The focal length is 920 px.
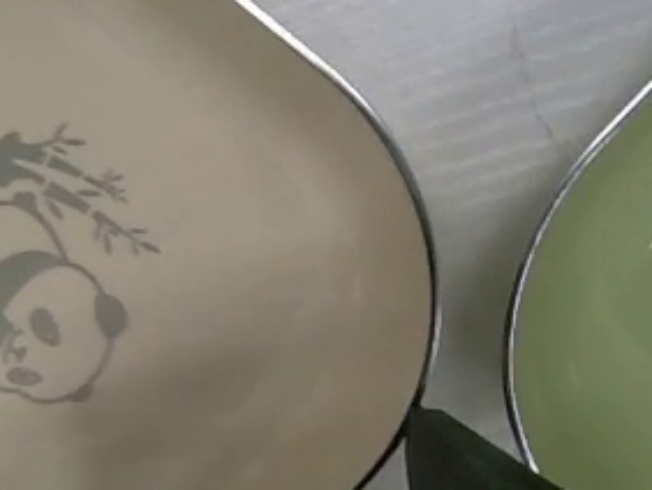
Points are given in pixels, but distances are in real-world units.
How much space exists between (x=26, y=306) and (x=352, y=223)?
71mm

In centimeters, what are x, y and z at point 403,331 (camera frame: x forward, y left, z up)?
(18.5, -1.5, -1.8)

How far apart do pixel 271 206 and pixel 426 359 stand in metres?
0.044

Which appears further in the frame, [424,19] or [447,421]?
[424,19]

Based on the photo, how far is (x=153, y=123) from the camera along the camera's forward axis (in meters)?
0.181

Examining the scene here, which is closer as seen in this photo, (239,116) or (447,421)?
(447,421)

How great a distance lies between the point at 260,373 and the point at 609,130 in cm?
8.2

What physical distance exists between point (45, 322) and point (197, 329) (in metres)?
0.033

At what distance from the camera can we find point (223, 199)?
18.3 cm

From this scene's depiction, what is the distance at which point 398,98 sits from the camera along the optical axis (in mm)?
178

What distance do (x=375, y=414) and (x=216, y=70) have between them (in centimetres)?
7.6

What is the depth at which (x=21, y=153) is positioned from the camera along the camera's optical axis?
184 millimetres

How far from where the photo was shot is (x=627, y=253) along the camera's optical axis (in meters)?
0.180

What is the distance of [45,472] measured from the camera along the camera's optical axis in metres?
0.195

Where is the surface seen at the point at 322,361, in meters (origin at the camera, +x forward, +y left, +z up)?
(0.187, 0.001, -0.024)

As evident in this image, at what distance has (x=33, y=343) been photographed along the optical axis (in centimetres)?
19.0

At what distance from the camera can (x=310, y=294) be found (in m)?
0.185

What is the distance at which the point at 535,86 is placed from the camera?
6.95 inches

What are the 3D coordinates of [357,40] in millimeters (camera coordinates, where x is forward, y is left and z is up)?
(177, -5, 38)

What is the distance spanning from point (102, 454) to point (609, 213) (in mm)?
114
